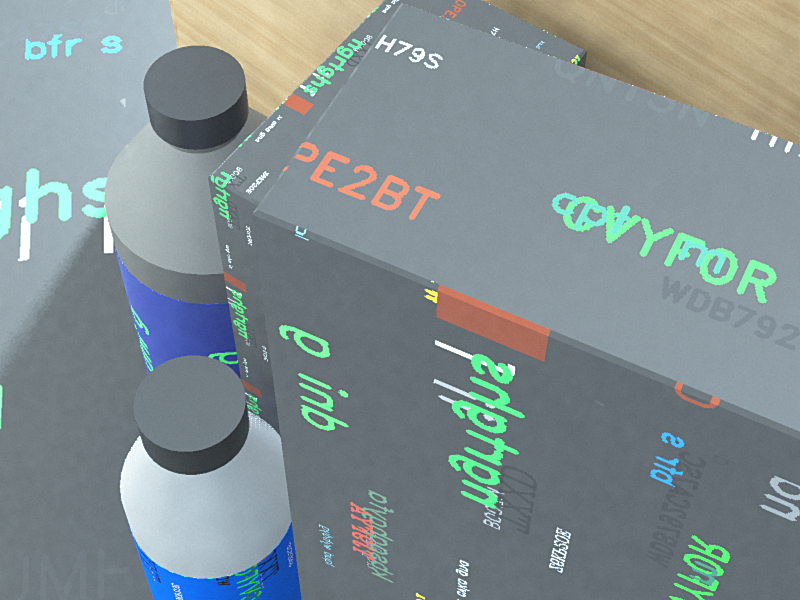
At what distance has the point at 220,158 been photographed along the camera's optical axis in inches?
17.55

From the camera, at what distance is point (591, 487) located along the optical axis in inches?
10.41

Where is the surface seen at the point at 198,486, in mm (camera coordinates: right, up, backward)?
(-55, -51, -405)

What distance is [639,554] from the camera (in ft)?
0.904

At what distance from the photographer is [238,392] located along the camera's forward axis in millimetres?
399

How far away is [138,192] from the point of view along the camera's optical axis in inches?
18.01

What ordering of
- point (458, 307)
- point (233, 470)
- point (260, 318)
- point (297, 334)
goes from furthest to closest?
point (260, 318), point (233, 470), point (297, 334), point (458, 307)

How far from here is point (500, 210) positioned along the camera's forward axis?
247 millimetres

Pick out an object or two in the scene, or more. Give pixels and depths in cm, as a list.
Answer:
- bottle [207, 489]: 40.7 cm

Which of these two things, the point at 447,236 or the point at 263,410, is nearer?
the point at 447,236

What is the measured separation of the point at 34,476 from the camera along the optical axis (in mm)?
545

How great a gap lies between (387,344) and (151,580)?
22.3 cm

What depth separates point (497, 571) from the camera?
0.311 meters

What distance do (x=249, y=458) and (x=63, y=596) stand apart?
0.144 m

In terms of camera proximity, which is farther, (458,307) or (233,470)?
(233,470)

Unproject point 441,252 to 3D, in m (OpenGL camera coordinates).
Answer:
(0.007, 0.008, -0.242)

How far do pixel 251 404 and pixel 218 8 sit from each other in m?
0.177
